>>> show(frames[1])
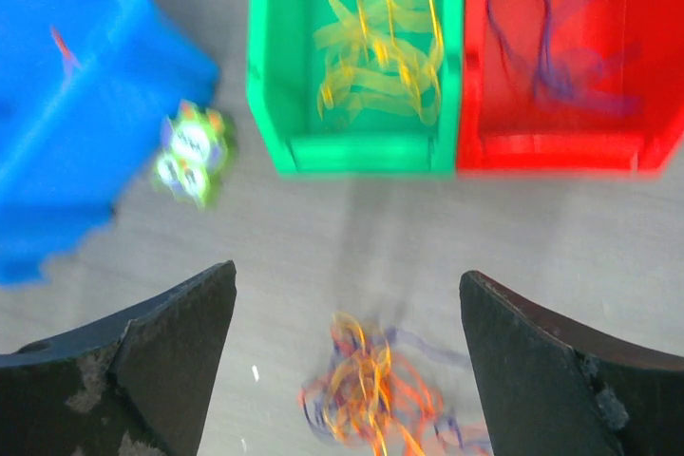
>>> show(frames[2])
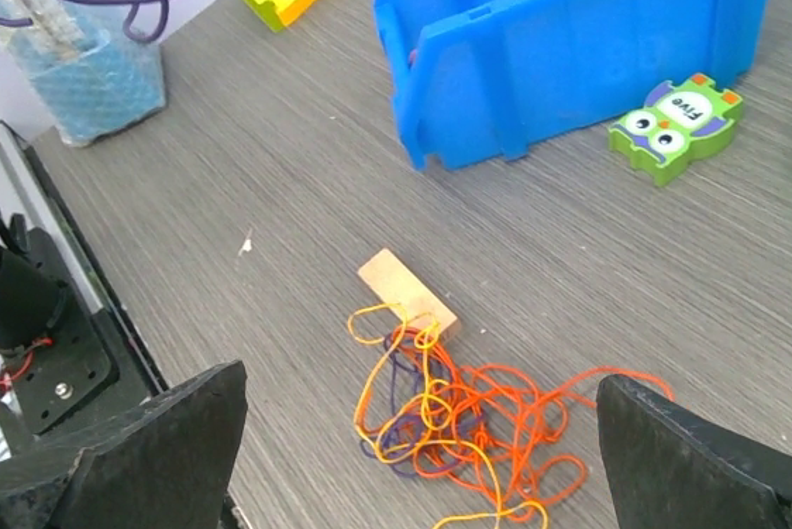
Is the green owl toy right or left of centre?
right

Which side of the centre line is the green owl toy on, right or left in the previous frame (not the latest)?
left

